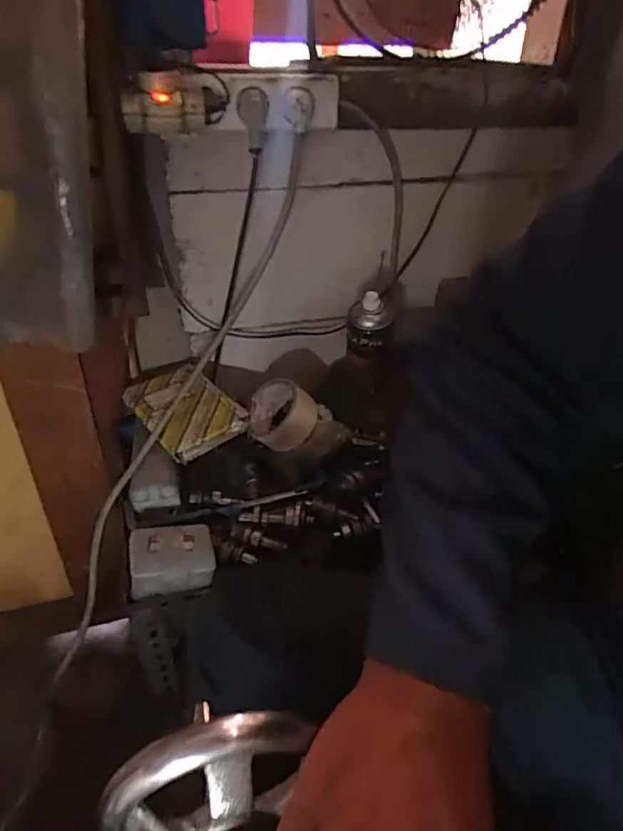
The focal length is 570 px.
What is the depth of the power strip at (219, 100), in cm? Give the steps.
Endpoints: (121, 107), (339, 93)
Actual span: about 24.6 cm
Span in the image = sqrt((339 - 121)^2 + (107 - 93)^2) = 218 px
Distance from the camera = focal length * actual span / span in the image = 570 * 24.6 / 218 = 64.3 cm
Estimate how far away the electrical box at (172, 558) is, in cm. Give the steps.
Endpoints: (128, 563), (216, 563)
Actual span: about 9.7 cm
Span in the image = 216 - 128 = 88 px
Distance from the camera = focal length * actual span / span in the image = 570 * 9.7 / 88 = 62.8 cm
